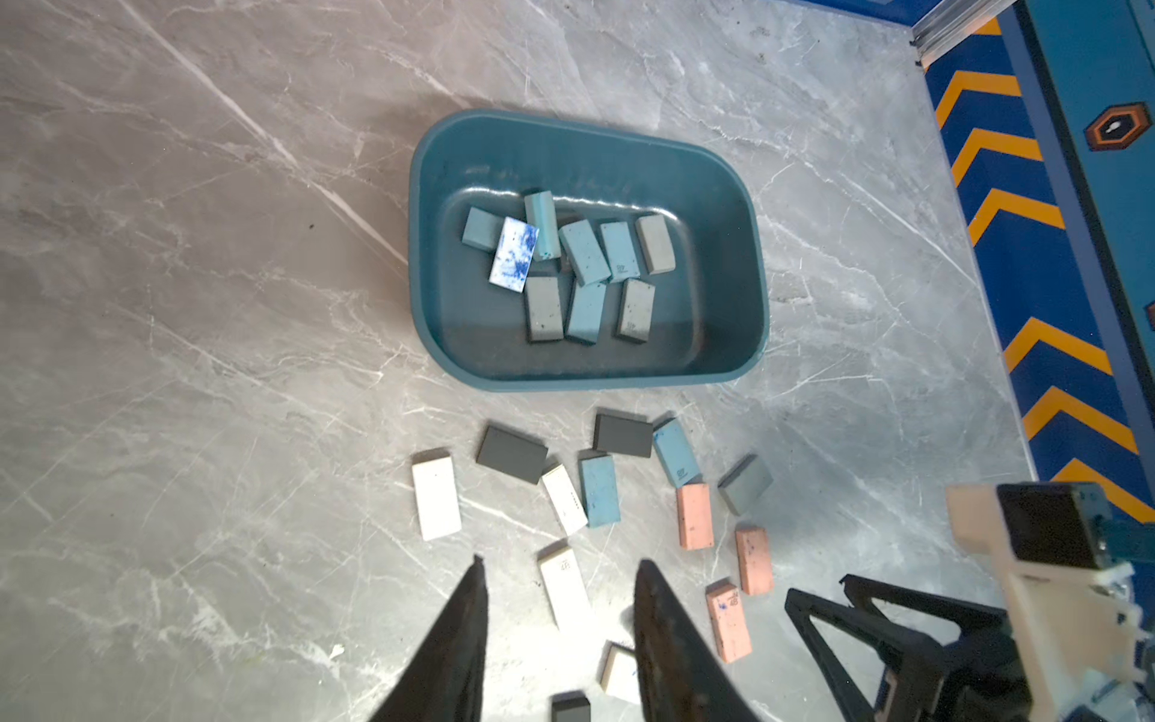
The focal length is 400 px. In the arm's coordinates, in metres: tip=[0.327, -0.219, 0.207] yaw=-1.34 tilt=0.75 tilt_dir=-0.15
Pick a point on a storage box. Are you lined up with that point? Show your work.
Storage box: pixel (586, 127)
Going straight down, the gripper lands at: (471, 497)
Error right in the picture ≈ 0.056 m
Error up in the picture ≈ 0.225 m
Picture right, in the arm's axes = (cos(yaw), sin(yaw)) = (cos(-1.34), sin(-1.34)) = (0.229, -0.973)
Picture up, in the arm's axes = (-sin(yaw), cos(yaw)) = (0.973, 0.229)
Move = error right × picture right + error up × picture up = 0.056 × (0.229, -0.973) + 0.225 × (0.973, 0.229) = (0.232, -0.003) m
Goal = tip + move = (0.327, -0.219) + (0.232, -0.003) = (0.559, -0.222) m
Length of the move = √(0.232² + (-0.003)²) = 0.232 m
Lined up (within 0.02 m)? 0.232 ≥ 0.02, so no
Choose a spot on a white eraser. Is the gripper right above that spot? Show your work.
White eraser: pixel (565, 594)
Going straight down, the gripper lands at: (471, 497)
Error right in the picture ≈ 0.063 m
Error up in the picture ≈ -0.059 m
Picture right, in the arm's axes = (cos(yaw), sin(yaw)) = (cos(-1.34), sin(-1.34)) = (0.229, -0.973)
Picture up, in the arm's axes = (-sin(yaw), cos(yaw)) = (0.973, 0.229)
Move = error right × picture right + error up × picture up = 0.063 × (0.229, -0.973) + (-0.059) × (0.973, 0.229) = (-0.043, -0.075) m
Goal = tip + move = (0.327, -0.219) + (-0.043, -0.075) = (0.284, -0.294) m
Length of the move = √((-0.043)² + (-0.075)²) = 0.086 m
Lined up (within 0.02 m)? 0.086 ≥ 0.02, so no
